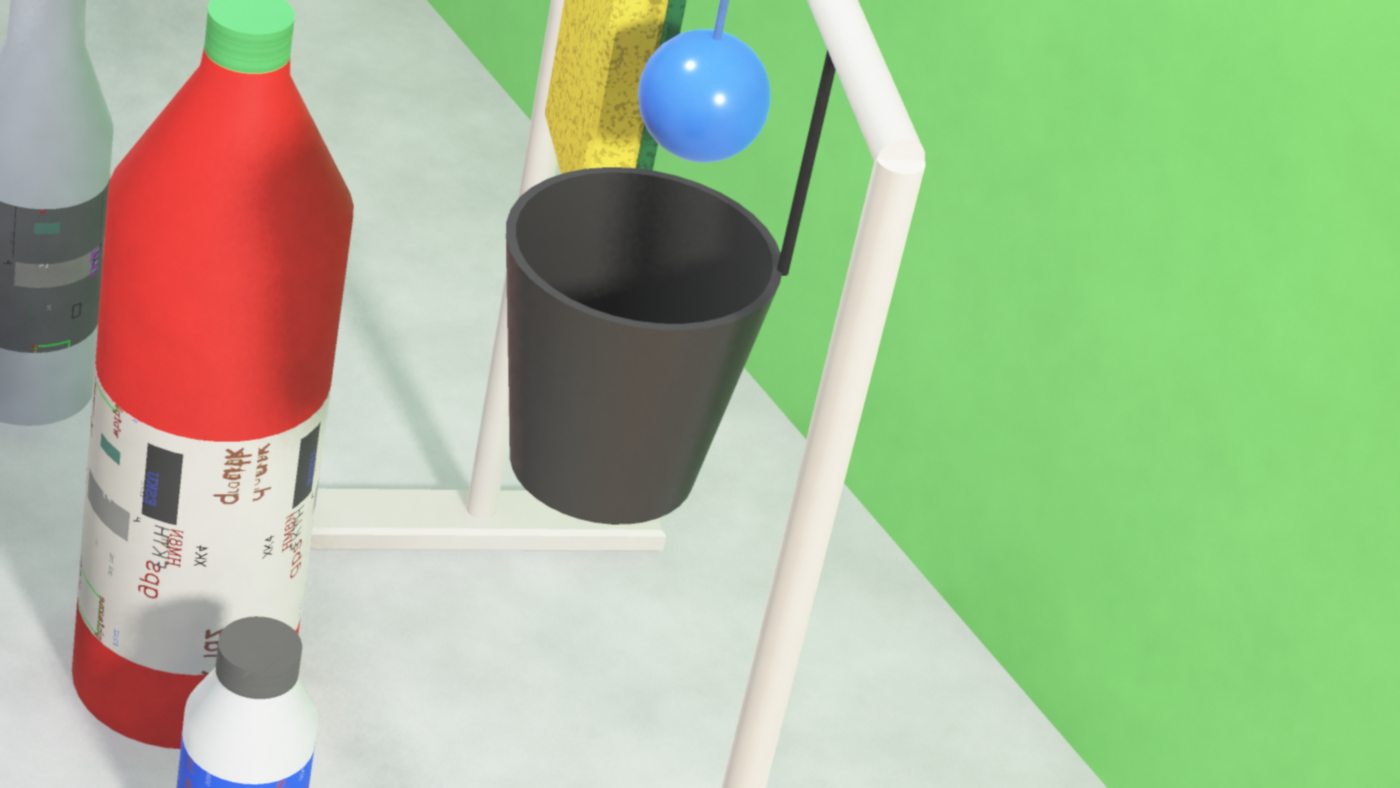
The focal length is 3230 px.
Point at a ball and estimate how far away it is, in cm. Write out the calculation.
Position in the image: (704, 96)
Edge pixels: (704, 29), (704, 161)
Apparent size = 161 − 29 = 132 px
Actual size ≈ 4.2 cm
Distance from the camera = focal length × actual size ÷ apparent size = 3230 × 4.2 ÷ 132 = 102.8 cm
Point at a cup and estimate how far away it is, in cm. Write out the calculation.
Position in the image: (619, 380)
Edge pixels: (644, 169), (644, 521)
Apparent size = 521 − 169 = 352 px
Actual size ≈ 10.7 cm
Distance from the camera = focal length × actual size ÷ apparent size = 3230 × 10.7 ÷ 352 = 98.2 cm
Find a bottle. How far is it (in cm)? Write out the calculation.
Position in the image: (208, 376)
Edge pixels: (95, 364), (331, 382)
Apparent size = √((331 − 95)² + (382 − 364)²) = 237 px
Actual size ≈ 8.6 cm
Distance from the camera = focal length × actual size ÷ apparent size = 3230 × 8.6 ÷ 237 = 117.2 cm
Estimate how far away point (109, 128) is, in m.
1.35
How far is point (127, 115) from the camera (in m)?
1.61
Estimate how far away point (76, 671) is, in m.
1.28
